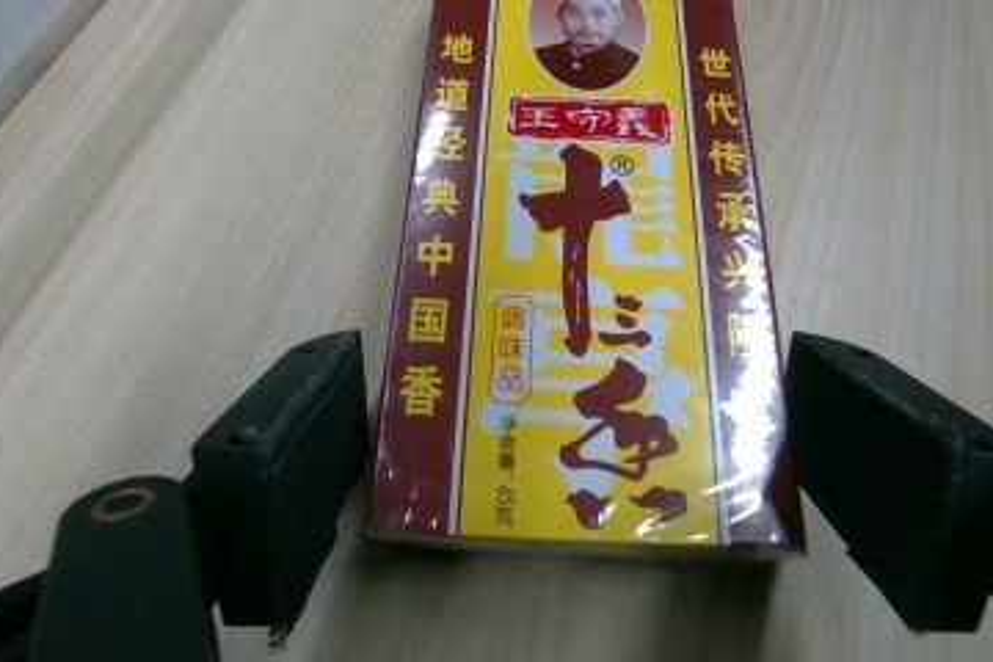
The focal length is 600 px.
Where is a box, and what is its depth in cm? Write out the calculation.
Position in the image: (583, 409)
Edges: (398, 278), (768, 278)
Size in pixels = 768 - 398 = 370 px
True size ≈ 5.4 cm
Depth = focal length * true size / size in pixels = 600 * 5.4 / 370 = 8.8 cm
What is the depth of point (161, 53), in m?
0.138
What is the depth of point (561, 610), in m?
0.097
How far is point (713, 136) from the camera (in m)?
0.104
